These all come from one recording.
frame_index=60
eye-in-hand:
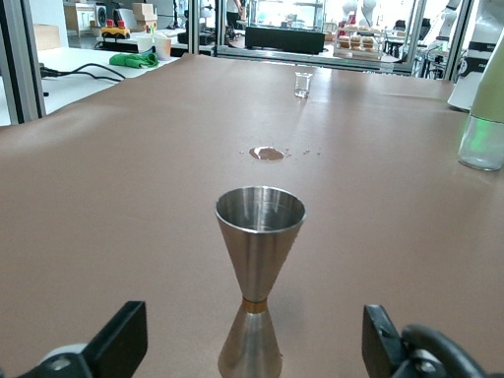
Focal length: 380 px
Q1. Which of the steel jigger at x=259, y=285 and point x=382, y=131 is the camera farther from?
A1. Depth comparison of the steel jigger at x=259, y=285 and point x=382, y=131: the farther is point x=382, y=131.

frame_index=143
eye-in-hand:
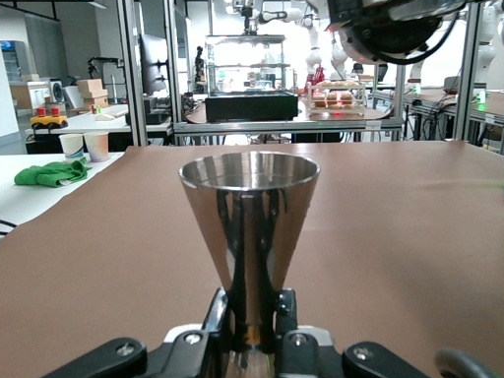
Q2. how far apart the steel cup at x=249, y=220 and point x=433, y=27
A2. The straight-line distance between the steel cup at x=249, y=220 and point x=433, y=27 is 252 millimetres.

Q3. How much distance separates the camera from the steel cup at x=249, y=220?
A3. The camera sees the steel cup at x=249, y=220 at a depth of 115 millimetres.

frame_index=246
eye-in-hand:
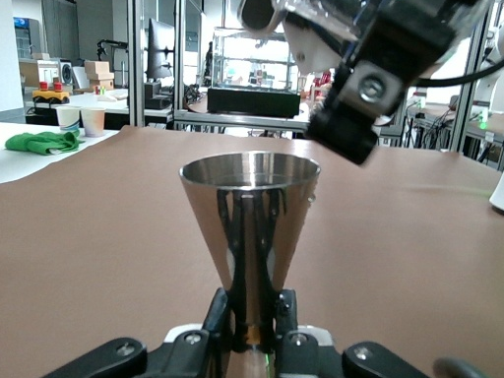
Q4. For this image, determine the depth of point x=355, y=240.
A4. Point x=355, y=240 is at a depth of 575 millimetres.

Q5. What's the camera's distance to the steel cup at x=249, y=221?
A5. The steel cup at x=249, y=221 has a depth from the camera of 120 millimetres.

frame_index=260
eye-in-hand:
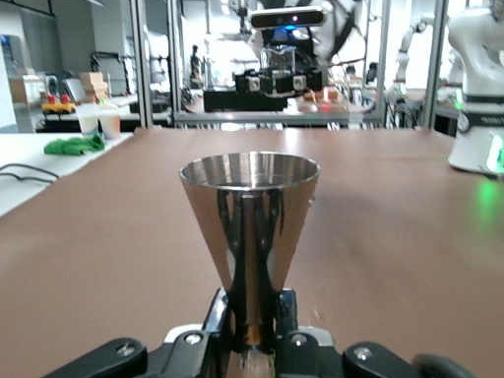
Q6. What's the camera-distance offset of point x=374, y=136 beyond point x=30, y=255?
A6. The extra depth of point x=374, y=136 over point x=30, y=255 is 850 millimetres.

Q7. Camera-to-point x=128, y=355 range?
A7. The camera is separated from point x=128, y=355 by 112 millimetres.

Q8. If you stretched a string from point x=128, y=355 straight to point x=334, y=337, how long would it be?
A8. In the real scene, point x=128, y=355 and point x=334, y=337 are separated by 285 millimetres, point to point.

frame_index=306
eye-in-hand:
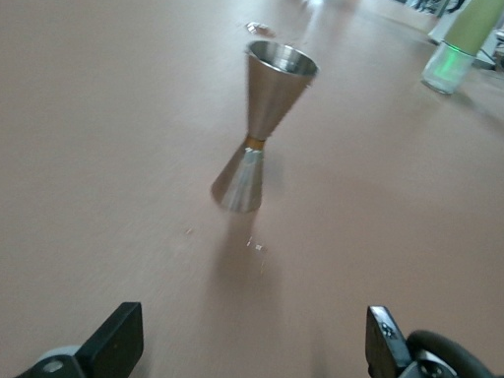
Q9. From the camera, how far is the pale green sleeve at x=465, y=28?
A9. Seen from the camera, the pale green sleeve at x=465, y=28 lies at a depth of 658 millimetres.

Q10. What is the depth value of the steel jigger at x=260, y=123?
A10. In this image, the depth of the steel jigger at x=260, y=123 is roughly 254 millimetres.

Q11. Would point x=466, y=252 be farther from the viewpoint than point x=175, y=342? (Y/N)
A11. Y

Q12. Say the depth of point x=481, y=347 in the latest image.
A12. From the lens, point x=481, y=347 in the latest image is about 255 millimetres away.

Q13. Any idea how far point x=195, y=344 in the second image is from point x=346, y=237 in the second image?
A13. Point x=195, y=344 in the second image and point x=346, y=237 in the second image sit about 529 millimetres from each other.

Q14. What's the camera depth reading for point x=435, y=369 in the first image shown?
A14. Measured from the camera, point x=435, y=369 in the first image shown is 101 millimetres away.

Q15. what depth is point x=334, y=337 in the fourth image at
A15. Point x=334, y=337 in the fourth image sits 356 millimetres from the camera.

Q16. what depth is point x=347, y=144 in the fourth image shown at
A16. Point x=347, y=144 in the fourth image shown lies at roughly 1240 millimetres from the camera.

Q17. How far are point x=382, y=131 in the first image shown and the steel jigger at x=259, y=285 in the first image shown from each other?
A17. Going straight from point x=382, y=131 in the first image shown to the steel jigger at x=259, y=285 in the first image shown covers 662 millimetres.

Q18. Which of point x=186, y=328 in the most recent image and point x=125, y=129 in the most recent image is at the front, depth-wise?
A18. Checking point x=186, y=328 in the most recent image against point x=125, y=129 in the most recent image, the one with less depth is point x=186, y=328 in the most recent image.

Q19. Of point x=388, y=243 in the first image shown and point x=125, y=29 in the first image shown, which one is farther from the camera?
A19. Of the pair point x=125, y=29 in the first image shown and point x=388, y=243 in the first image shown, the one farther out is point x=125, y=29 in the first image shown.

